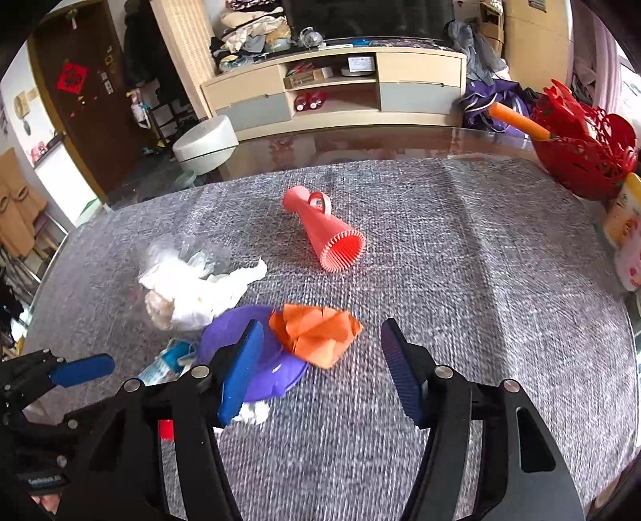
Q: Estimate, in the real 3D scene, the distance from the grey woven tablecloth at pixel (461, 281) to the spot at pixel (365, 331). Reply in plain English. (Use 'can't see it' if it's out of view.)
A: roughly 85 mm
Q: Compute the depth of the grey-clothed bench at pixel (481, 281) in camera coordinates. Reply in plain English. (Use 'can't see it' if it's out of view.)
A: The depth is 162 mm.
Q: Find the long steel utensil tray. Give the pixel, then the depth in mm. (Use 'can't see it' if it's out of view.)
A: can't see it
